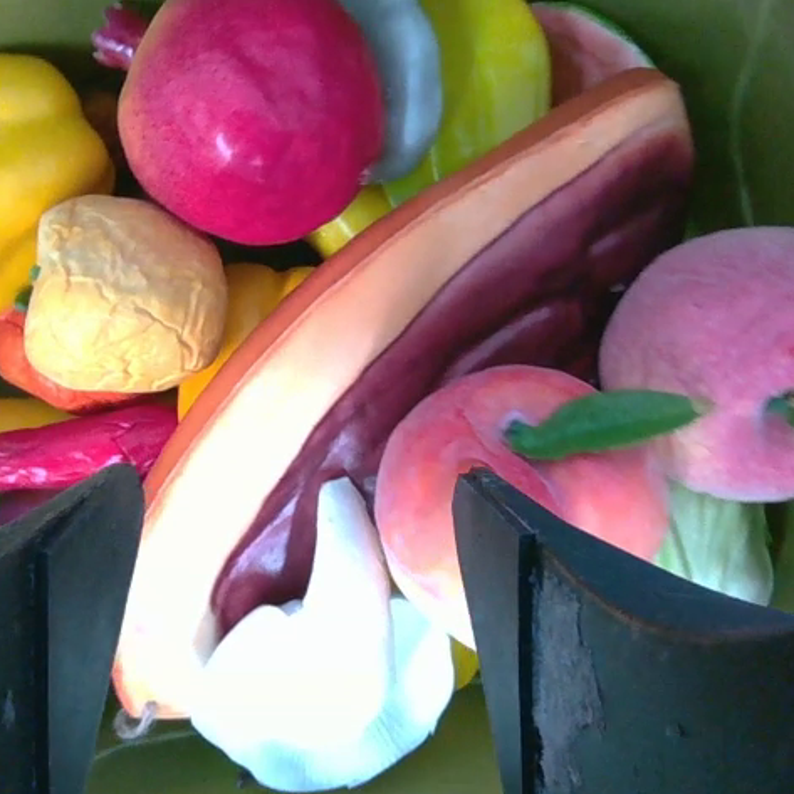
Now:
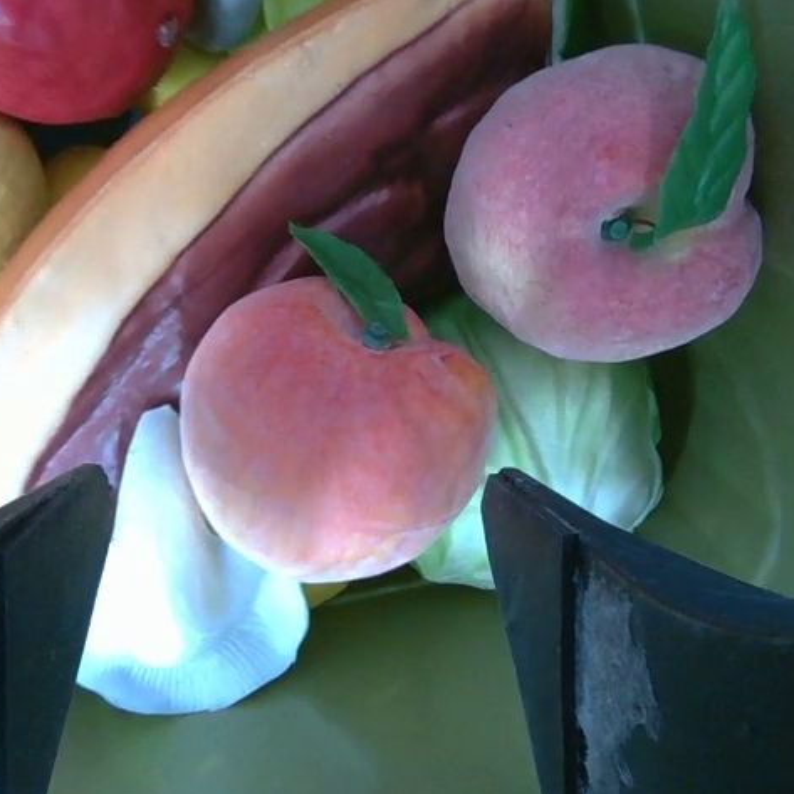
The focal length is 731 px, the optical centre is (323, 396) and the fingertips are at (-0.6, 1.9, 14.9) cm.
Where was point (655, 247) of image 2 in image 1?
out of view
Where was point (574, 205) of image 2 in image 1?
[752, 390]
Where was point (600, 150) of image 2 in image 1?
[784, 348]
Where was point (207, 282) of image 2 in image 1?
[389, 389]
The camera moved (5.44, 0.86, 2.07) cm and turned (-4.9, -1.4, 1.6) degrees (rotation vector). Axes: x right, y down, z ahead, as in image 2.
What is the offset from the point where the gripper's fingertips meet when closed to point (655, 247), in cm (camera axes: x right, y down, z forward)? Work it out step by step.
Same point in image 1: out of view, so can't triangulate
Estimated depth ≈ 15.5 cm
Right of the camera = (x - centre x) × depth / focal length = (655 - 323) × 15.5 / 731 = 7.0 cm
Down from the camera = (y - centre y) × depth / focal length = (247 - 396) × 15.5 / 731 = -3.2 cm
Offset = (right, down, depth) - fingertips = (7.0, -3.2, 15.5) - (-0.6, 1.9, 14.9) = (7.6, -5.1, 0.6) cm
Between the fingers? no
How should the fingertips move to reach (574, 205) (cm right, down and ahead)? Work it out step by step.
Same point in image 1: (752, 390)
Lens distortion: small
With the camera's turn undone = (752, 390) rotated by (4.9, 1.4, -1.6) degrees = (777, 314)
Disparity in x = 777 - 574 = 203 px
Pixels from centre = 777 - 323 = 454 px
Depth = (focal length × move right - pixels from centre × move ahead) / disparity = (731 × 5.44 - 454 × 2.07) / 203 = (3976.64 - 939.78) / 203 = 3036.86 / 203 = 15.0 cm
Right of the camera = (x - centre x) × depth / focal length = (574 - 323) × 15.0 / 731 = 5.2 cm
Down from the camera = (y - centre y) × depth / focal length = (205 - 396) × 15.0 / 731 = -3.9 cm
Offset = (right, down, depth) - fingertips = (5.2, -3.9, 15.0) - (-0.6, 1.9, 14.9) = (5.8, -5.8, 0.1) cm
Between the fingers? no
